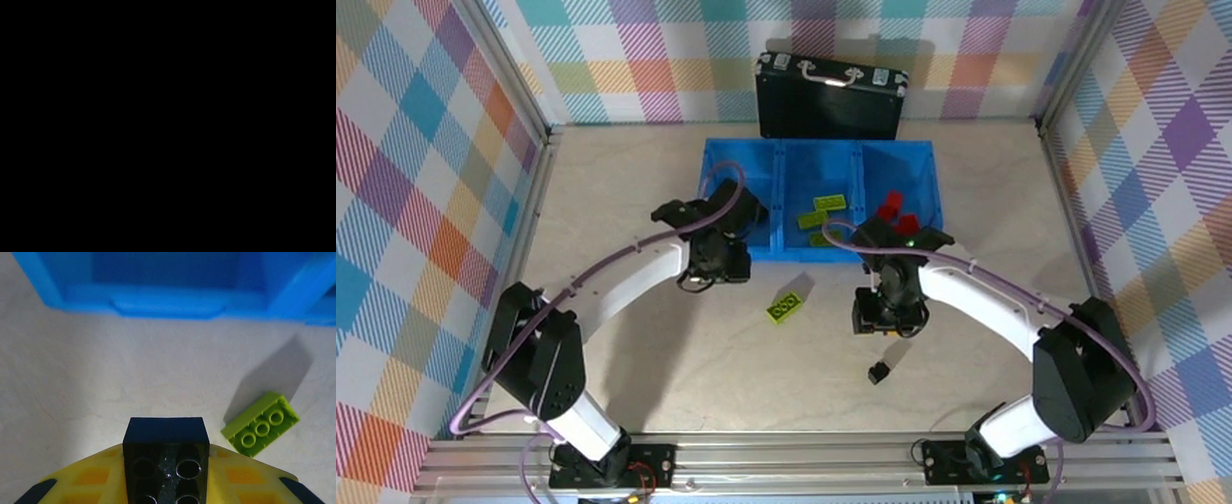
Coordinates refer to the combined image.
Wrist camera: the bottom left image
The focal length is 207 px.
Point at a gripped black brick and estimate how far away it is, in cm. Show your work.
Pixel: (165, 454)
Edges: (124, 460), (208, 460)
Span in the image = 208 - 124 = 84 px
Physical span ≈ 3.0 cm
Distance from the camera = focal length · physical span / span in the image = 207 · 3.0 / 84 = 7.4 cm
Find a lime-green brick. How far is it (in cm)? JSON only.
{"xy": [261, 424], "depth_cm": 18.5}
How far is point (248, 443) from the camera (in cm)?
18.8
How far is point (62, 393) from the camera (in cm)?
18.9
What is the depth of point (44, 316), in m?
0.177
